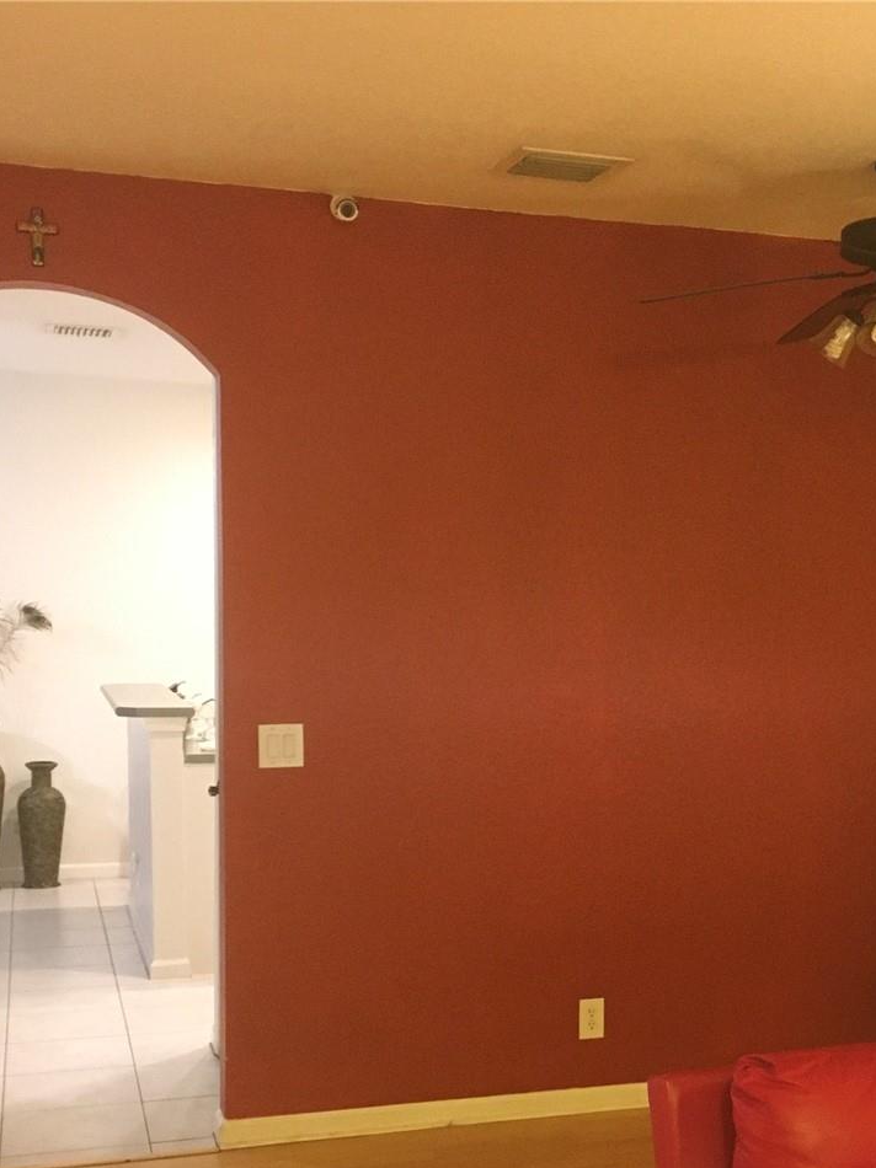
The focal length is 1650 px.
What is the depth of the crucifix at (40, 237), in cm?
439.3
